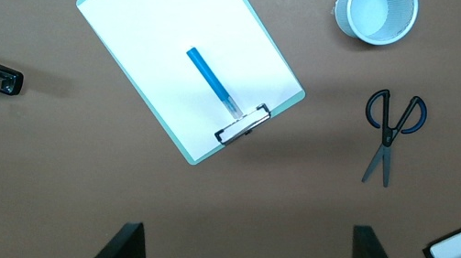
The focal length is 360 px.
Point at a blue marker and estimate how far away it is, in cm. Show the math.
Pixel: (194, 56)
Opposite edges: (189, 49), (239, 117)
Span in pixels = sqrt((239 - 189)^2 + (117 - 49)^2) = 84 px
Real span ≈ 13.0 cm
Depth = focal length * real span / span in pixels = 360 * 13.0 / 84 = 55.7 cm
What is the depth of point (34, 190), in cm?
59.1
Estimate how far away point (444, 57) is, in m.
0.552
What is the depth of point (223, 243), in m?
0.614
